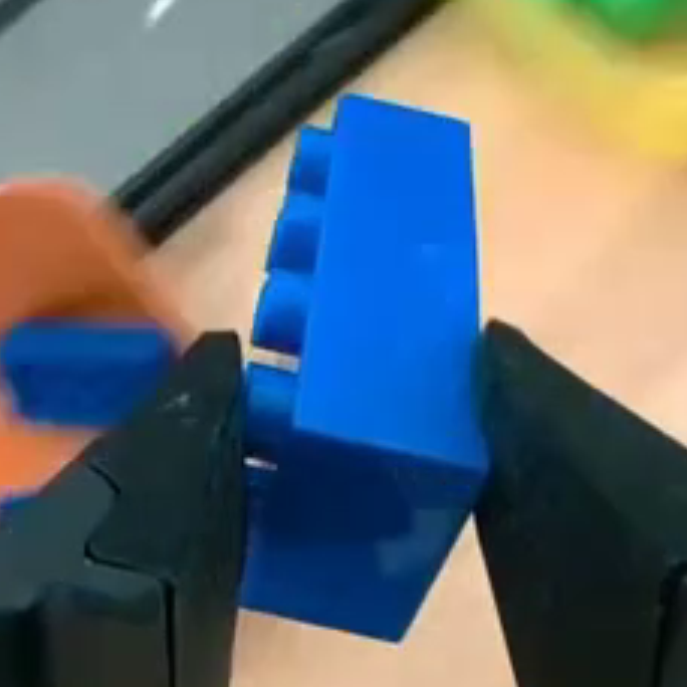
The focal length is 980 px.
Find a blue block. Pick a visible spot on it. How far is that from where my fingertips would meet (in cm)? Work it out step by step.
Where the fingertips would meet: pixel (352, 388), depth ≈ 11.0 cm
Blue block: pixel (363, 432), depth ≈ 9.2 cm
Forward = object depth - fingertip depth = 9.2 - 11.0 = -1.8 cm
Right of the fingertips ≈ 0.0 cm
Down from the fingertips ≈ 0.1 cm
Straight-line distance = √(forward² + right² + down²) = √((-1.8)² + 0.0² + 0.1²) = 1.8 cm
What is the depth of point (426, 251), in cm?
11.6
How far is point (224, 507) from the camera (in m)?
0.079
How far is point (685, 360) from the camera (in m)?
0.299
